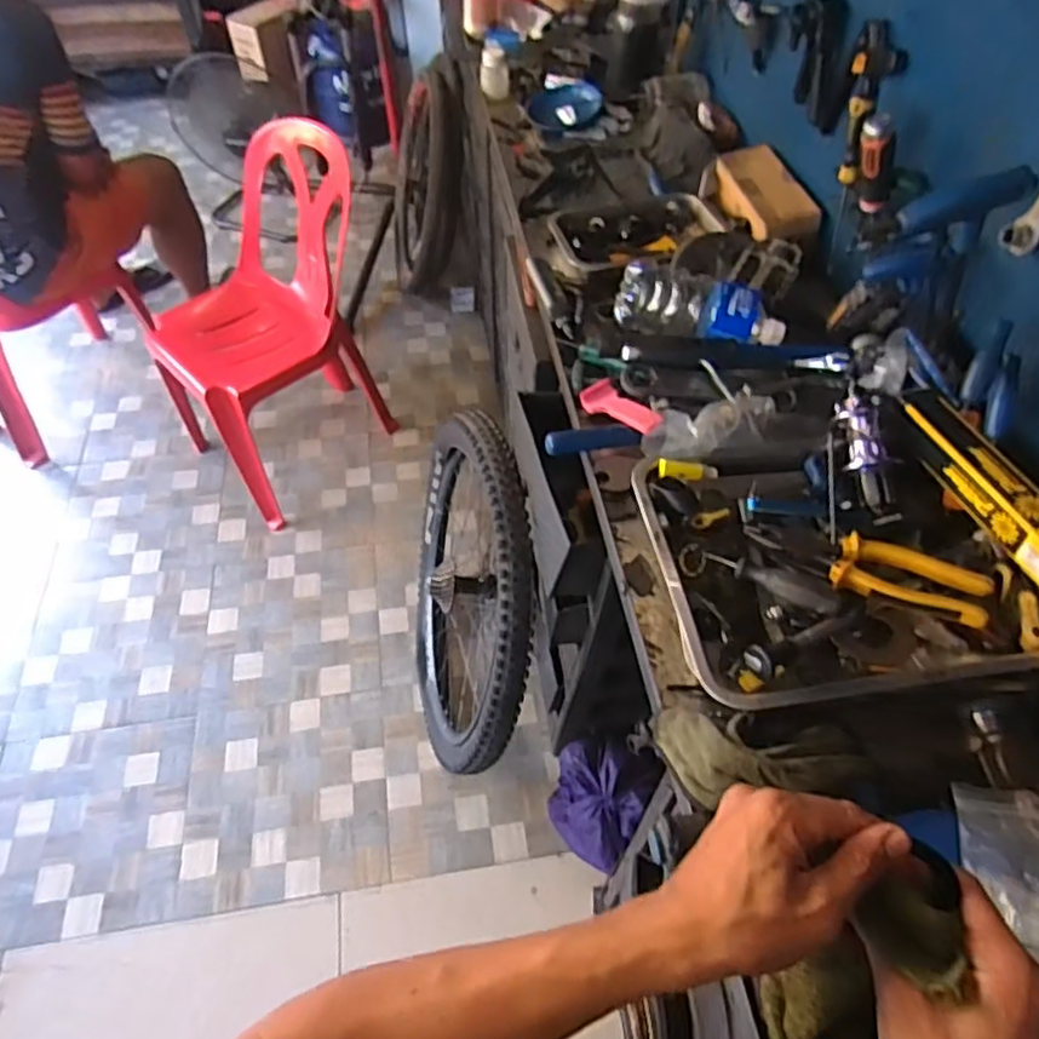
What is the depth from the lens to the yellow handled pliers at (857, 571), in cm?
66.9
